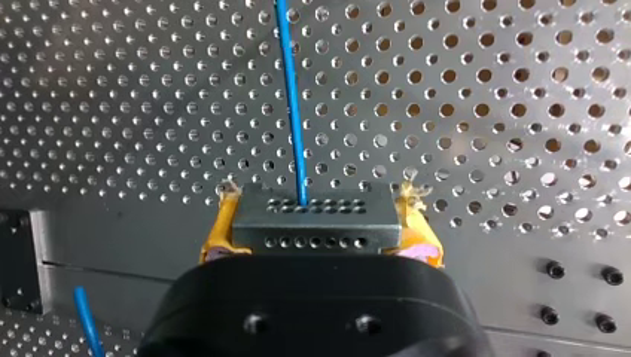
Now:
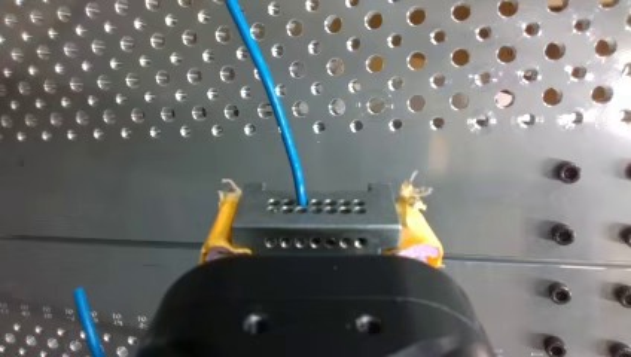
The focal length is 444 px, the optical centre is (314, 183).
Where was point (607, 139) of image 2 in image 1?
[587, 248]
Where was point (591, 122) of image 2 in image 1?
[575, 234]
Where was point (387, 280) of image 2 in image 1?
on the gripper
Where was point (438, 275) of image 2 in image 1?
on the gripper
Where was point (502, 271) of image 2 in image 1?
[501, 339]
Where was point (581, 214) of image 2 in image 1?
[564, 302]
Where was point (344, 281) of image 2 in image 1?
on the gripper
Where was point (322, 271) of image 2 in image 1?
on the gripper
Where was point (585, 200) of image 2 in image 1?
[568, 292]
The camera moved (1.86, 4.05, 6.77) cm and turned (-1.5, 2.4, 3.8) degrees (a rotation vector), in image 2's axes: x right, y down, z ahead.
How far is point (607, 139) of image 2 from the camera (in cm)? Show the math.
Same point in image 1: (587, 248)
Lens distortion: small
With the camera's turn undone = (587, 248) rotated by (1.5, -2.4, -3.8) degrees = (564, 218)
Disparity in y = 218 - 139 = 79 px
Pixels from centre = 218 - 183 = 35 px
Depth = (focal length * move down - pixels from centre * move ahead) / disparity = (444 * 4.05 - 35 * 6.77) / 79 = (1798.2 - 236.95) / 79 = 1561.25 / 79 = 19.8 cm
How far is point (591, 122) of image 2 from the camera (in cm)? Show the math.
Same point in image 1: (575, 234)
Lens distortion: small
With the camera's turn undone = (575, 234) rotated by (1.5, -2.4, -3.8) degrees = (552, 205)
Disparity in y = 205 - 122 = 83 px
Pixels from centre = 205 - 183 = 22 px
Depth = (focal length * move down - pixels from centre * move ahead) / disparity = (444 * 4.05 - 22 * 6.77) / 83 = (1798.2 - 148.94) / 83 = 1649.26 / 83 = 19.9 cm
